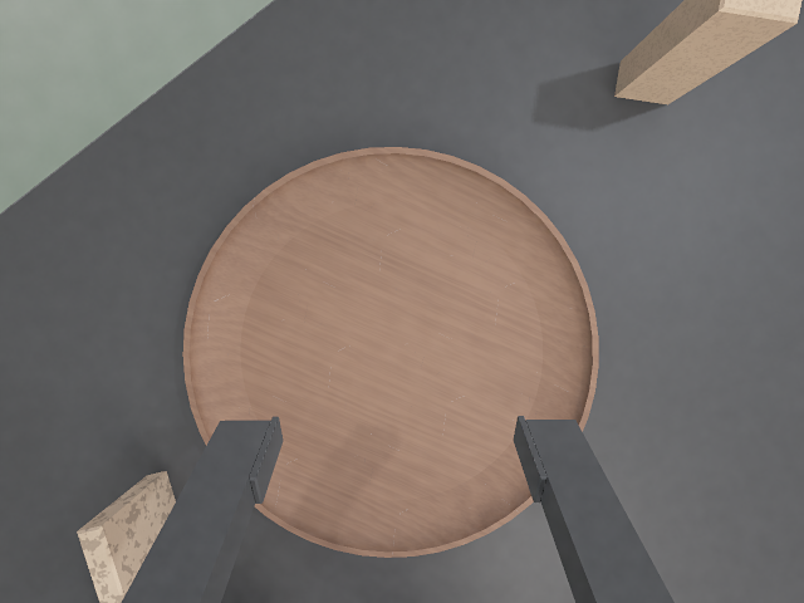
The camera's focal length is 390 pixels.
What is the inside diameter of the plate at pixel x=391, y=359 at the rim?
Approx. 16.7 cm.
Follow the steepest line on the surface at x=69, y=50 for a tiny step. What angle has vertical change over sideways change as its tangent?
Approx. 90 degrees.
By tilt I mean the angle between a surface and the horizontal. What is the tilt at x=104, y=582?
Approx. 0 degrees.
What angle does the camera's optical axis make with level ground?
Approx. 86 degrees.
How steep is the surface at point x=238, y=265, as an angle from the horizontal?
Approx. 20 degrees.
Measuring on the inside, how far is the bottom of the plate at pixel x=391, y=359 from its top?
Approx. 0.9 cm.
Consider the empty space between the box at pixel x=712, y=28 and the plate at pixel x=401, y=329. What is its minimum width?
Approx. 5.9 cm.
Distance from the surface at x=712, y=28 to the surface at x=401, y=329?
Approx. 14.4 cm.
